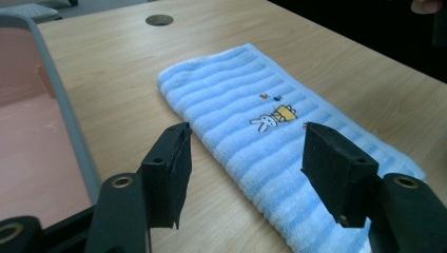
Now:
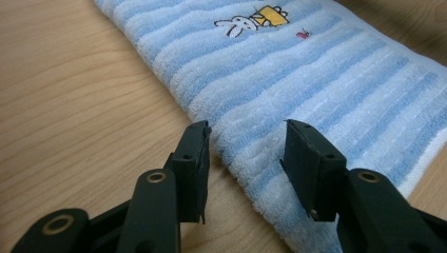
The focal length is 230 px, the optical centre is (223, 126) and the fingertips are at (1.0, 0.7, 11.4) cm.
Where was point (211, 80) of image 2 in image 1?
[253, 163]
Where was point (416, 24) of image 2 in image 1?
[385, 116]
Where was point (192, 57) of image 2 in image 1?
[239, 148]
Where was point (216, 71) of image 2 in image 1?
[255, 157]
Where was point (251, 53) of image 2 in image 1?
[275, 143]
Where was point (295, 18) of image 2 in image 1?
[301, 114]
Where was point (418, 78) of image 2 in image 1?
[383, 160]
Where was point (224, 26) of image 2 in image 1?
[256, 124]
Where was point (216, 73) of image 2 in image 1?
[255, 158]
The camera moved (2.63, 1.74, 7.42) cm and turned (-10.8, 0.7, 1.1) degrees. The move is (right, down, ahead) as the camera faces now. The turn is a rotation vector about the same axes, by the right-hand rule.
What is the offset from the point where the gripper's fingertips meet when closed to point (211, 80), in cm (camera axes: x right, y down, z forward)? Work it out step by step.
In image 1: (253, 163)
Lens distortion: small
Without the rotation = (253, 163) rotated by (10.8, -0.7, -1.1) degrees = (250, 119)
Parallax in x = 250 - 211 = 39 px
Pixels from centre = 250 - 223 = 27 px
Depth = (focal length * move right - pixels from centre * move ahead) / parallax = (230 * 2.63 - 27 * 7.42) / 39 = (604.9 - 200.34) / 39 = 404.56 / 39 = 10.4 cm
Right of the camera = (x - centre x) * depth / focal length = (211 - 223) * 10.4 / 230 = -0.5 cm
Down from the camera = (y - centre y) * depth / focal length = (80 - 126) * 10.4 / 230 = -2.1 cm
From the fingertips = (right, down, depth) - fingertips = (-0.5, -2.1, 10.4) - (1.0, 0.7, 11.4) = (-1.5, -2.8, -1.0) cm
Would the fingertips close on that exact spot? no
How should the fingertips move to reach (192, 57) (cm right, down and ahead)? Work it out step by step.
In image 1: (239, 148)
Lens distortion: small
Without the rotation = (239, 148) rotated by (10.8, -0.7, -1.1) degrees = (236, 104)
Parallax in y = 104 - 57 = 47 px
Pixels from centre = 104 - 126 = -22 px
Depth = (focal length * move down - pixels from centre * move ahead) / parallax = (230 * 1.74 - (-22) * 7.42) / 47 = (400.2 - (-163.24)) / 47 = 563.44 / 47 = 12.0 cm
Right of the camera = (x - centre x) * depth / focal length = (192 - 223) * 12.0 / 230 = -1.6 cm
Down from the camera = (y - centre y) * depth / focal length = (57 - 126) * 12.0 / 230 = -3.6 cm
From the fingertips = (right, down, depth) - fingertips = (-1.6, -3.6, 12.0) - (1.0, 0.7, 11.4) = (-2.6, -4.3, 0.6) cm
Would the fingertips close on that exact spot? no
